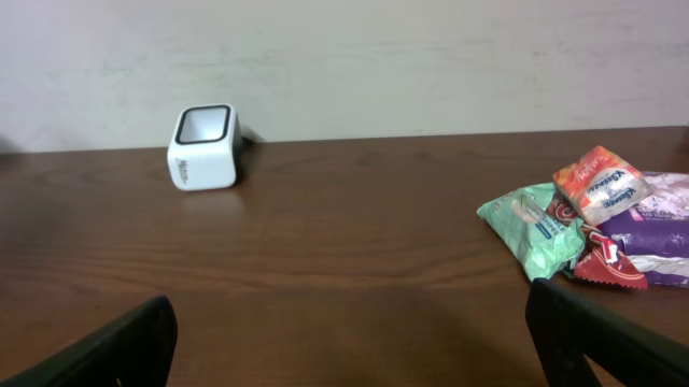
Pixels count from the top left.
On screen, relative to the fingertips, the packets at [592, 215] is higher.
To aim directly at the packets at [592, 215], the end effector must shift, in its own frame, down.
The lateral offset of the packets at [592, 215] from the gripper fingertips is 216 mm to the right.
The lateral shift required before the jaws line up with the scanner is 185 mm to the left.
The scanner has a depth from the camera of 467 mm.
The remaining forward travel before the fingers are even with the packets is 193 mm.
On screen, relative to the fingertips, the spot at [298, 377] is lower.
